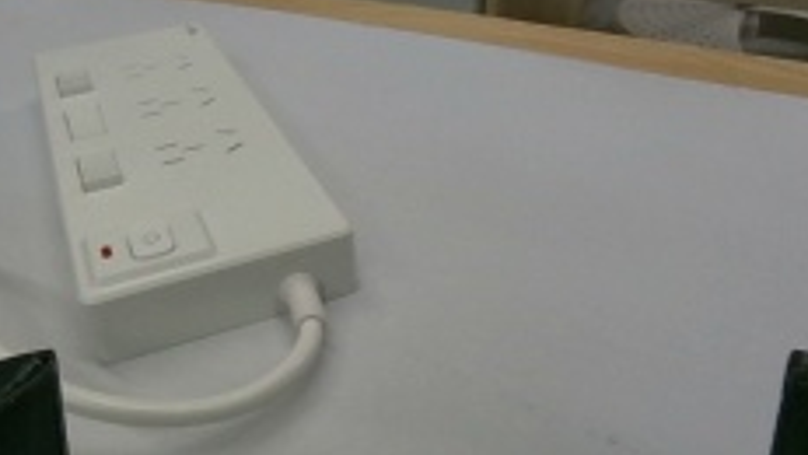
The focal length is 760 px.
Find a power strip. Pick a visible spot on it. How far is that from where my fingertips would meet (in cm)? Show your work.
Where the fingertips would meet: at (404, 387), depth ≈ 11.2 cm
Power strip: at (201, 211), depth ≈ 25.0 cm
Forward = object depth - fingertip depth = 25.0 - 11.2 = 13.8 cm
Right of the fingertips ≈ -5.6 cm
Down from the fingertips ≈ -4.8 cm
Total distance = √(forward² + right² + down²) = √(13.8² + (-5.6)² + (-4.8)²) = 15.6 cm
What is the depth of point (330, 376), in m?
0.224
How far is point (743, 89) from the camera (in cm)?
34.9
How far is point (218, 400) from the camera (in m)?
0.202
